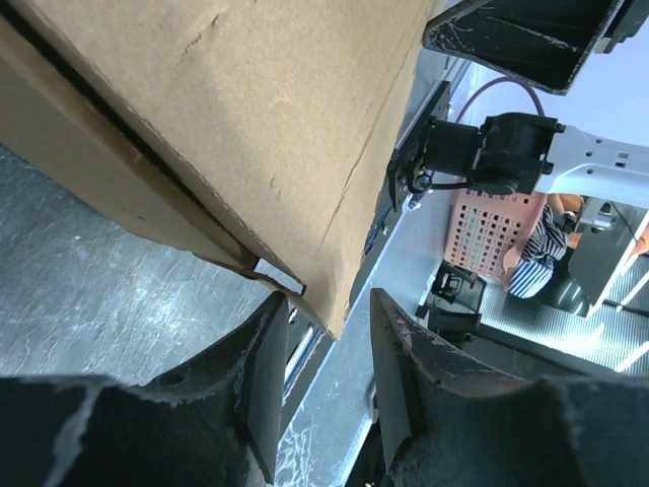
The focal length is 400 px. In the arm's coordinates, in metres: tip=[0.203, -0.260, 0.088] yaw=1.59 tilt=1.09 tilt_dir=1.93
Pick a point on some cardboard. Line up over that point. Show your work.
Cardboard: at (298, 95)
Where the gripper would land: (324, 293)
Offset right in the picture: about -0.006 m
Offset up in the picture: about 0.072 m
Picture right, in the arm's axes = (cos(yaw), sin(yaw)) = (cos(1.59), sin(1.59)) = (-0.019, 1.000)
Picture up, in the arm's axes = (-sin(yaw), cos(yaw)) = (-1.000, -0.019)
Move = offset right * picture right + offset up * picture up = -0.006 * (-0.019, 1.000) + 0.072 * (-1.000, -0.019) = (-0.072, -0.007) m
Goal = tip + move = (0.203, -0.260) + (-0.072, -0.007) = (0.131, -0.267) m
Distance to move = sqrt((-0.072)^2 + (-0.007)^2) = 0.072 m
Lined up before moving (within 0.02 m)? 0.072 >= 0.02, so no
